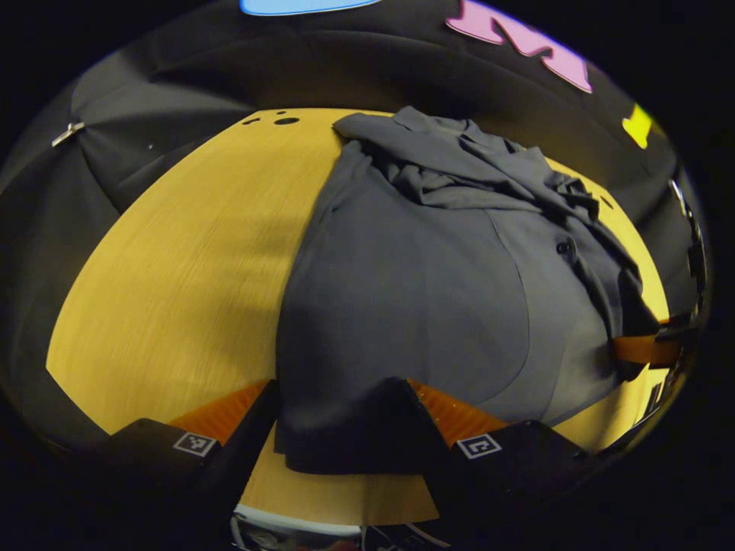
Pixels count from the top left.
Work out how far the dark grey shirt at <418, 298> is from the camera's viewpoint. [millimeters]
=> 173mm
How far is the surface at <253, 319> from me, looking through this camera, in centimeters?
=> 15cm
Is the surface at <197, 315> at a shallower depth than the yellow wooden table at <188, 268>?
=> Yes
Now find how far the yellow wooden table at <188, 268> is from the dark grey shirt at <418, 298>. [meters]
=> 0.20m
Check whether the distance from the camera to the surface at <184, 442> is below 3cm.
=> No
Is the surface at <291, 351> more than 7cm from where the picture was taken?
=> Yes
